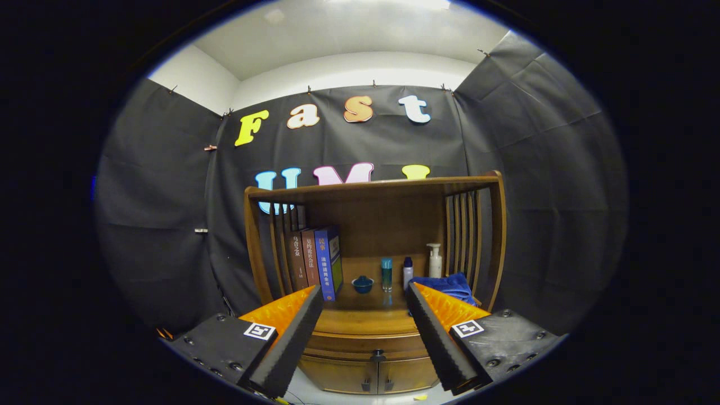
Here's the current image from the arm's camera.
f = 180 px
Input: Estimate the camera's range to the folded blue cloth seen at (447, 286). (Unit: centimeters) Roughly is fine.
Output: 42 cm
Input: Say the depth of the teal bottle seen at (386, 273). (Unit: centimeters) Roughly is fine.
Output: 59 cm
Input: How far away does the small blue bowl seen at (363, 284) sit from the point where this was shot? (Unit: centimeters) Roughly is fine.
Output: 57 cm
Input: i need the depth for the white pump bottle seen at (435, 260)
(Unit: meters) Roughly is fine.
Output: 0.57 m
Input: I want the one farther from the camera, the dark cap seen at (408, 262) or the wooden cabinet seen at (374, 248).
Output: the wooden cabinet
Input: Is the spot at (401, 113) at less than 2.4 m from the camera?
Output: yes
